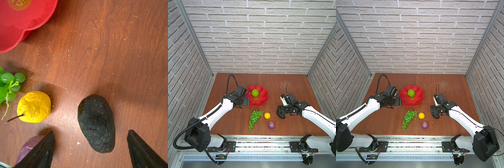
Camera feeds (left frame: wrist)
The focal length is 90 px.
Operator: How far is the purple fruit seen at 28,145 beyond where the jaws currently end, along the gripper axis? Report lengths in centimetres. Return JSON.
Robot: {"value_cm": 4.1}
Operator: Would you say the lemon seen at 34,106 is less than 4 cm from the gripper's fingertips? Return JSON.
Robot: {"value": false}
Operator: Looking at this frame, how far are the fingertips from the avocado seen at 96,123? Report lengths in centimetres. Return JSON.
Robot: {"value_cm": 3.7}
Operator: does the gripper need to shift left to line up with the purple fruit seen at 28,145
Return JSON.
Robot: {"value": true}
